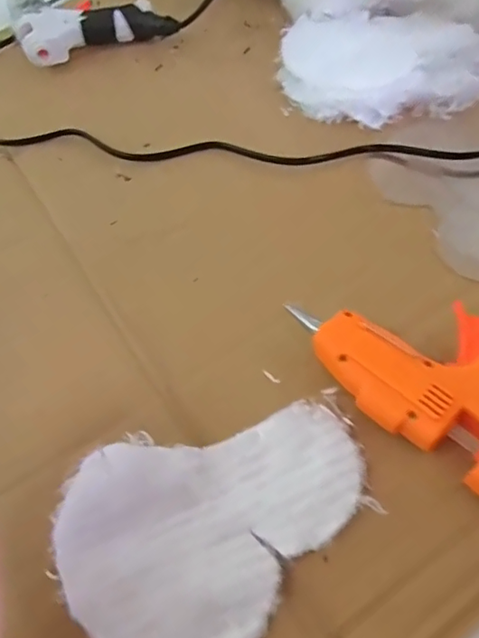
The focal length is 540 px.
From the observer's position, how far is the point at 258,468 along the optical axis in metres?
0.256

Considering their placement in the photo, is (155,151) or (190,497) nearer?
(190,497)

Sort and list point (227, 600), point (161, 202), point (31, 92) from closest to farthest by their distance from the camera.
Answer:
1. point (227, 600)
2. point (161, 202)
3. point (31, 92)

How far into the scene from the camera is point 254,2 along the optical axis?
1.513 feet

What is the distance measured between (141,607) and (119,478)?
0.055 m

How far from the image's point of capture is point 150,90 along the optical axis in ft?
1.363

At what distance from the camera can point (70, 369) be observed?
0.303 meters

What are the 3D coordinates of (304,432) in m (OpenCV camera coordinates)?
(0.031, 0.055, 0.262)

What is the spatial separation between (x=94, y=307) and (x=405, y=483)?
7.79 inches

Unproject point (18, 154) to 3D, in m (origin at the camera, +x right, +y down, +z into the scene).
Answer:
(-0.163, -0.122, 0.392)

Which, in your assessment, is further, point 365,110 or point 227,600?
point 365,110

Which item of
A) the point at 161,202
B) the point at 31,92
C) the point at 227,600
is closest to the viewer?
the point at 227,600

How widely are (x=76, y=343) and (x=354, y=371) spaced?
0.524 feet

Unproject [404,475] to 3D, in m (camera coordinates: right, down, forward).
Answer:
(0.077, 0.073, 0.253)

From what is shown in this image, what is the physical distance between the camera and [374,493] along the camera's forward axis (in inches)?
9.88

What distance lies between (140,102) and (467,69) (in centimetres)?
23.9

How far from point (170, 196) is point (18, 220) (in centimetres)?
10.4

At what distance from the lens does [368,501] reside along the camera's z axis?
0.803ft

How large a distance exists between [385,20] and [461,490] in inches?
13.98

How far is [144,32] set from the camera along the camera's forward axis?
0.440m

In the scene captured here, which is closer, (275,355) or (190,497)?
(190,497)

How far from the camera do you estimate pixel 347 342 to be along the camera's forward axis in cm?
26.7

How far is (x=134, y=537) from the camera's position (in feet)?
0.784
